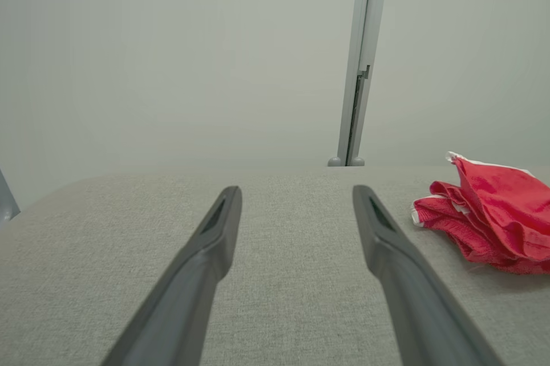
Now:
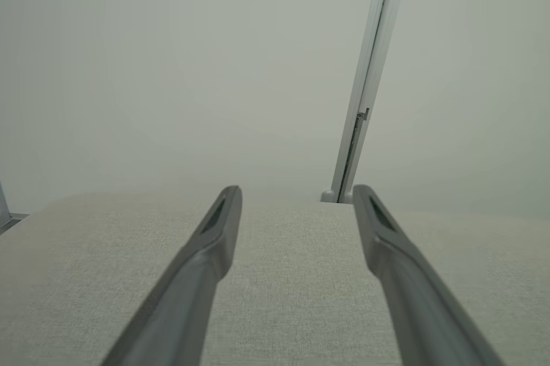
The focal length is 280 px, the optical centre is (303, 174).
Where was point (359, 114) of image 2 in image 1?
[360, 75]
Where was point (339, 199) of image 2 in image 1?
[347, 162]
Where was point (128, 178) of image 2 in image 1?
[130, 164]
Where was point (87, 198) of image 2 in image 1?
[83, 184]
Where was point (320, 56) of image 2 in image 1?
[312, 12]
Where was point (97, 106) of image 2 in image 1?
[88, 93]
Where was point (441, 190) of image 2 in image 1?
[453, 146]
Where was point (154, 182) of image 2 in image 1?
[156, 165]
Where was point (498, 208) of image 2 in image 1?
[515, 159]
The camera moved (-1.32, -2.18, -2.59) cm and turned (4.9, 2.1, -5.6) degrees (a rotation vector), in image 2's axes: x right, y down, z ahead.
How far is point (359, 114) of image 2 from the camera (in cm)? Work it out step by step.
Same point in image 1: (360, 75)
Lens distortion: small
Without the rotation = (360, 75) rotated by (-4.9, -2.1, 5.6) degrees = (356, 107)
Parallax in y = 107 - 114 = -7 px, too small to triangulate
Depth ~ 79.0 cm
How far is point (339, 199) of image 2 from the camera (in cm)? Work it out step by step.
Same point in image 1: (347, 162)
Lens distortion: small
Without the rotation = (347, 162) rotated by (-4.9, -2.1, 5.6) degrees = (336, 190)
Parallax in y = 190 - 199 = -9 px, too small to triangulate
Depth ~ 89.9 cm
